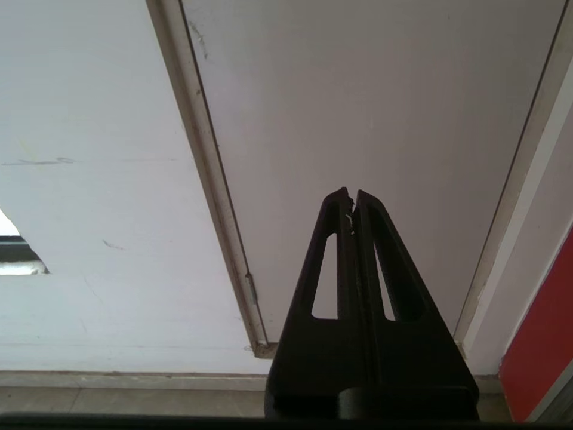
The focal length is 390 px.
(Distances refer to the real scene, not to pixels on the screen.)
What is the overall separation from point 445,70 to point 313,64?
0.630 feet

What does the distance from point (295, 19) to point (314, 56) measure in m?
0.055

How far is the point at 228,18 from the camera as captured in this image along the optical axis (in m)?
0.529

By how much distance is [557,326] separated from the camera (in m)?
0.702

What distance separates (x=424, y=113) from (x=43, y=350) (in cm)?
119.8

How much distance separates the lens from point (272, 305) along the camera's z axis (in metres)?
0.961

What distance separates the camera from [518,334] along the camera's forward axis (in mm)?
869

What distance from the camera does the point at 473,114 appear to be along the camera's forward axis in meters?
0.582

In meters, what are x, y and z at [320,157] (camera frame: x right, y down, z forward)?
(0.059, -0.099, 0.661)

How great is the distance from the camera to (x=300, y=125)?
0.624 metres

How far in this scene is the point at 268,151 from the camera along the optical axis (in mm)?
664

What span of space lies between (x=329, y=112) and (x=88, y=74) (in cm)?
35.4

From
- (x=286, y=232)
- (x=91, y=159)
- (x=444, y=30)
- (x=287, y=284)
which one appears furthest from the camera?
(x=287, y=284)

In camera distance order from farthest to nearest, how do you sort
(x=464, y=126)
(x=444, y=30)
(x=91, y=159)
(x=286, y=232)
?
(x=286, y=232)
(x=91, y=159)
(x=464, y=126)
(x=444, y=30)

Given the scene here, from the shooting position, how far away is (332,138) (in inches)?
24.97

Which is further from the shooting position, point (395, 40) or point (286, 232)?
point (286, 232)

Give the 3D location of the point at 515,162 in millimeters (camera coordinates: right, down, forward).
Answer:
(395, -91, 632)

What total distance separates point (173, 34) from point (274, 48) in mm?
141

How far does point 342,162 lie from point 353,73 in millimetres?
154

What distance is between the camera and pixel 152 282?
0.885 meters

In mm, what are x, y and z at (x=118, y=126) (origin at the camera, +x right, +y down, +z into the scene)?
(-262, -139, 626)

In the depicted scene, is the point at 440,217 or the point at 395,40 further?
the point at 440,217

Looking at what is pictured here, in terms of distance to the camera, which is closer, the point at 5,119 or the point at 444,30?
the point at 444,30
